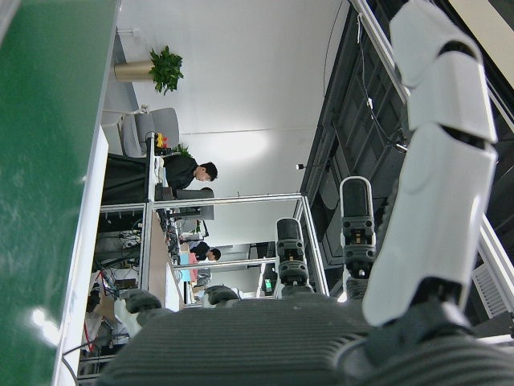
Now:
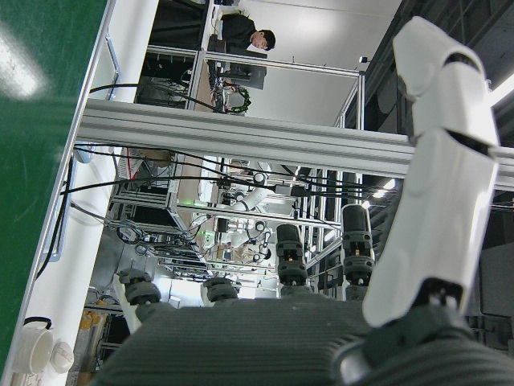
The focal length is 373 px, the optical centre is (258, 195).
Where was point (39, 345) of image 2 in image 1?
out of view
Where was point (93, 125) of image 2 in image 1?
out of view
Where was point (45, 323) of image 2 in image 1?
out of view
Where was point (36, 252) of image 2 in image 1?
out of view
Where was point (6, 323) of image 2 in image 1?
out of view
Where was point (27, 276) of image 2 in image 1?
out of view
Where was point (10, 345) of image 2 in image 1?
out of view
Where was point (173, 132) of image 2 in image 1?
out of view
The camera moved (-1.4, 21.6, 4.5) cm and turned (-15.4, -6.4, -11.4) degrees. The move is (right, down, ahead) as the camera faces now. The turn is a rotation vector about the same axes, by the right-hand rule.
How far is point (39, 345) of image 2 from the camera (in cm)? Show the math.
In image 1: out of view, so can't triangulate
Depth ≈ 76.5 cm
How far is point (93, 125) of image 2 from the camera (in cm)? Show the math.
In image 1: out of view, so can't triangulate
Depth ≈ 53.3 cm
